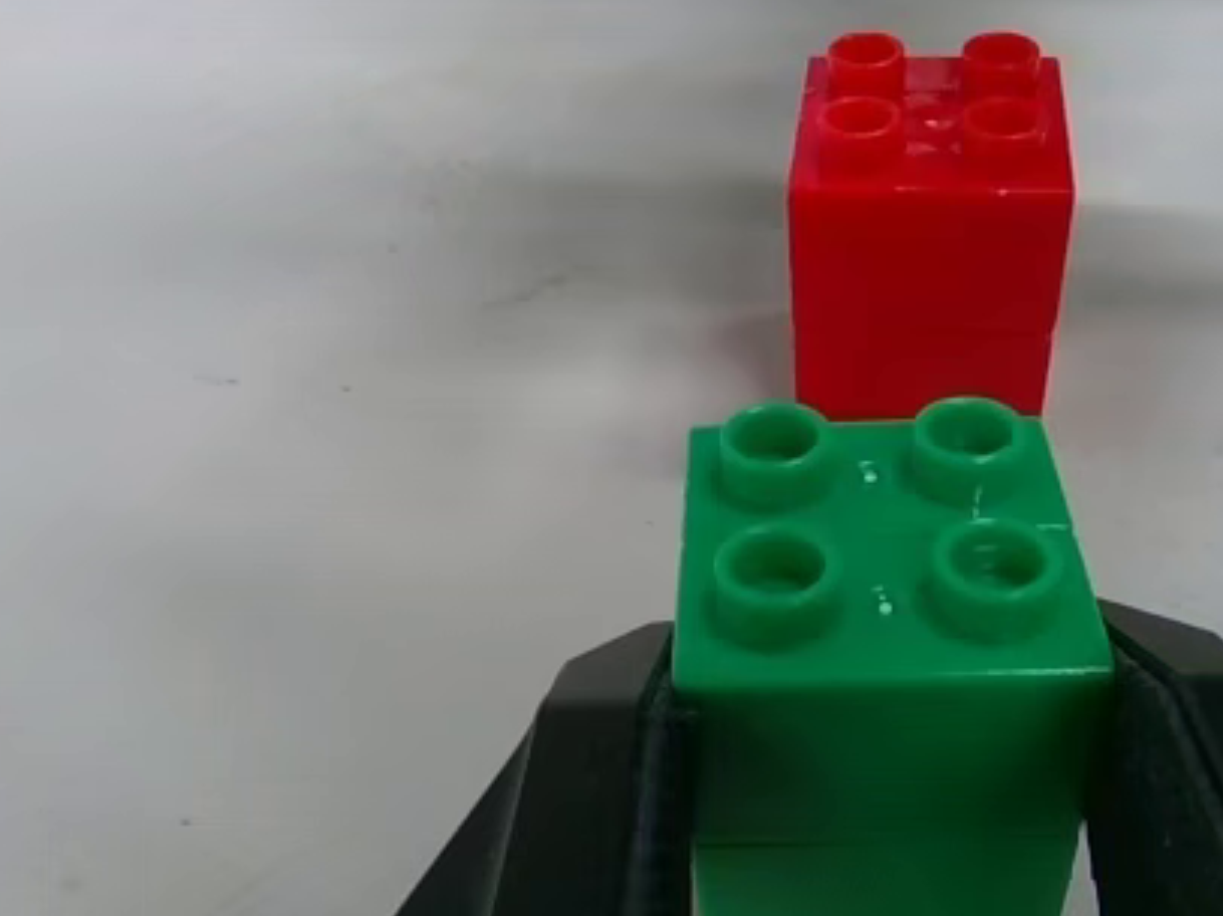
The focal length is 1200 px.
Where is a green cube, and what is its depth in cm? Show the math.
Position in the image: (896, 658)
Edges: (679, 687), (1109, 674)
Size in the image = sqrt((1109 - 679)^2 + (687 - 674)^2) = 430 px
Actual size: about 2.9 cm
Distance = focal length * actual size / size in the image = 1200 * 2.9 / 430 = 8.1 cm
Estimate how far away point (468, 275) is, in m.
0.18
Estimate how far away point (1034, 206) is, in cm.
12.3
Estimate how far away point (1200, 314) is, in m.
0.17
